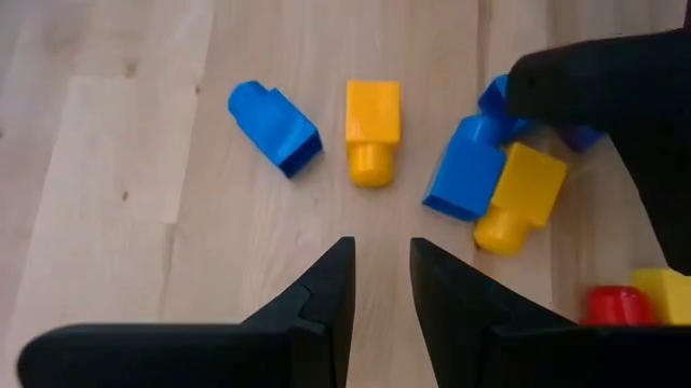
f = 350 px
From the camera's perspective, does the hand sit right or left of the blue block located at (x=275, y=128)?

right

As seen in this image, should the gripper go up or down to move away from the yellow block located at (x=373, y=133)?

down

